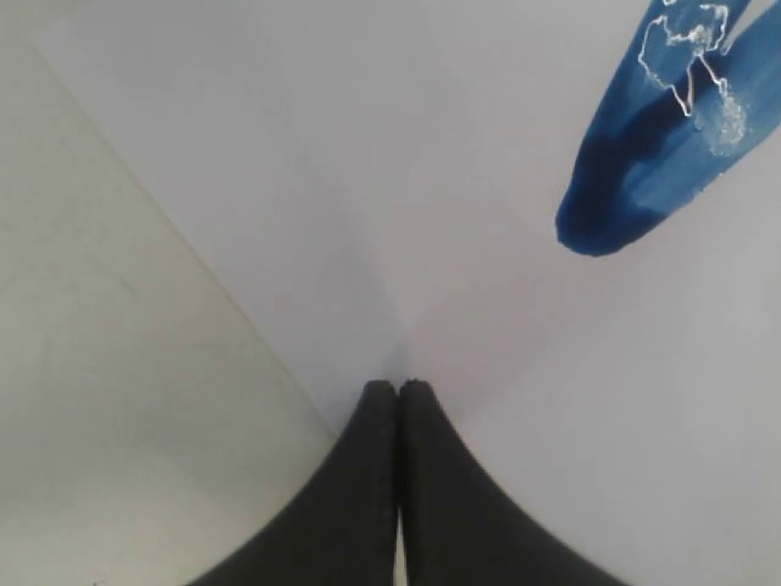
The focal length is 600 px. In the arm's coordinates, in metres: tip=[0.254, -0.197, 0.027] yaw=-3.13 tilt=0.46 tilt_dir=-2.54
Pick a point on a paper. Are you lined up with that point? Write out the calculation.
Paper: at (367, 147)
Spot straight below the gripper: (378, 409)
Gap right in the image ≈ -0.002 m
Gap up in the image ≈ 0.056 m
Image right, in the arm's axes = (cos(yaw), sin(yaw)) = (cos(-3.13), sin(-3.13)) = (-1.000, -0.012)
Image up, in the arm's axes = (-sin(yaw), cos(yaw)) = (0.012, -1.000)
Move = gap right × image right + gap up × image up = -0.002 × (-1.000, -0.012) + 0.056 × (0.012, -1.000) = (0.003, -0.056) m
New position = tip + move = (0.254, -0.197) + (0.003, -0.056) = (0.257, -0.253) m
Length of the move = √(0.003² + (-0.056)²) = 0.056 m
Lined up (within 0.02 m)? 0.056 ≥ 0.02, so no
